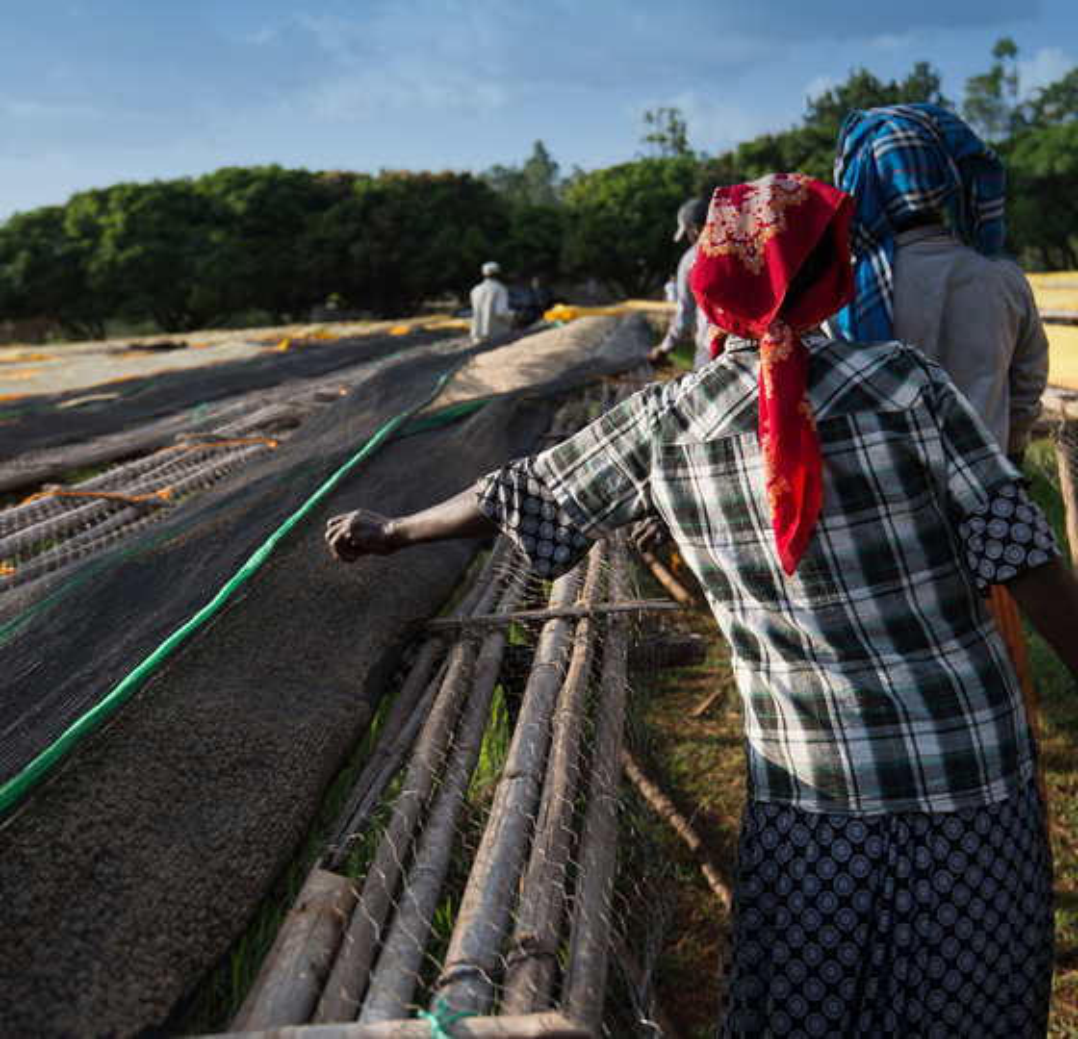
Please report the distance between the lens and the plaid shirt sleeve at (578, 485). Roughly is fine. Answer: 2.2 m.
camera to the green plaid shirt at (859, 583) distance pls
Roughly is fine. Answer: 2.0 m.
I'd like the distance from the camera to the red patterned scarf at (763, 312). Roughly is fine. Answer: 2.0 m.
Please estimate how far the plaid shirt sleeve at (578, 485) lies from the green plaid shirt at (859, 583). Roughly is fine. Answer: 0.4 m.
Give me the depth of the patterned skirt at (892, 924). Roughly is fine. Answer: 2.1 m.
Taking 3.2 m as the threshold, is the wooden stick at (599, 820) beyond it from the camera? Return a boolean. Answer: False
At what distance from the camera does the distant person standing at (946, 278) appear? Roughly is fine. Answer: 2.6 m.
Compared with the point at (767, 476), is the point at (205, 810) closer to the camera? Return a boolean. Answer: False
